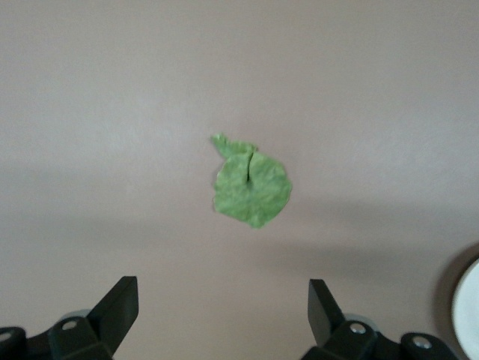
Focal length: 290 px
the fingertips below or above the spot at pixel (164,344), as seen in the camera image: above
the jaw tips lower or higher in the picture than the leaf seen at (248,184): lower
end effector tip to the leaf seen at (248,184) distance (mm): 252
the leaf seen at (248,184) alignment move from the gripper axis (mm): right 20, up 39
